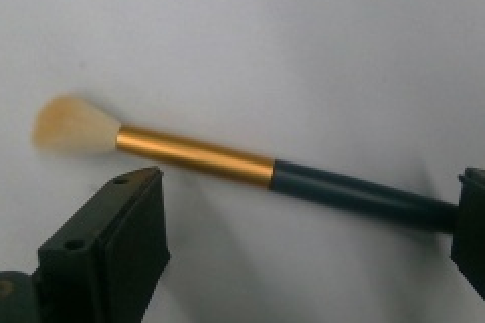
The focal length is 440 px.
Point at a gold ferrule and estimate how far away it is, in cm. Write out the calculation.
Location: (245, 166)
Endpoints: (117, 135), (272, 173)
Apparent size = sqrt((272 - 117)**2 + (173 - 135)**2) = 160 px
Real size ~ 3.8 cm
Distance = focal length * real size / apparent size = 440 * 3.8 / 160 = 10.4 cm
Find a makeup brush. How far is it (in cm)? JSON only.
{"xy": [77, 130], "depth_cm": 10.2}
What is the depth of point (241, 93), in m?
0.10
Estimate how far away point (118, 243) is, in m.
0.07
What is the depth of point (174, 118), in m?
0.10
